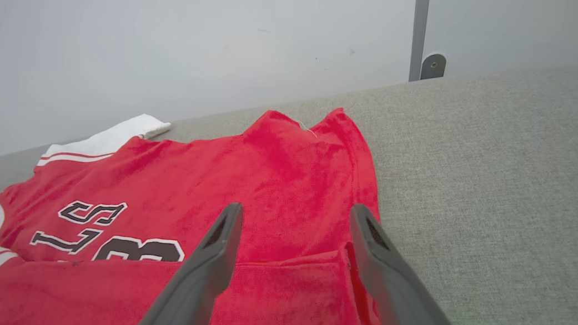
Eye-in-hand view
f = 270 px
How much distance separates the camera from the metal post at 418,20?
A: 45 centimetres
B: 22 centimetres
A: 45 centimetres

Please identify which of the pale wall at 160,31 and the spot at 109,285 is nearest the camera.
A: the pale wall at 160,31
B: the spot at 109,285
B: the spot at 109,285

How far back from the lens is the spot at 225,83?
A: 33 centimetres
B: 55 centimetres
B: 55 centimetres

